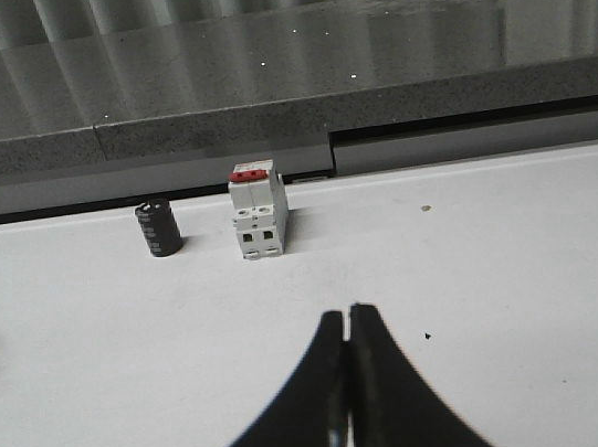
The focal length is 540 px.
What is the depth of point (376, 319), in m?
0.105
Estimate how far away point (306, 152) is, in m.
0.571
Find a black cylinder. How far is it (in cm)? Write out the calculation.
Position in the image: (155, 216)
Opposite edges: (149, 201), (170, 254)
Apparent size = sqrt((170 - 149)**2 + (254 - 201)**2) = 57 px
True size ~ 5.2 cm
Distance from the camera = focal length * true size / apparent size = 540 * 5.2 / 57 = 49.3 cm
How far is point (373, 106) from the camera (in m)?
0.527
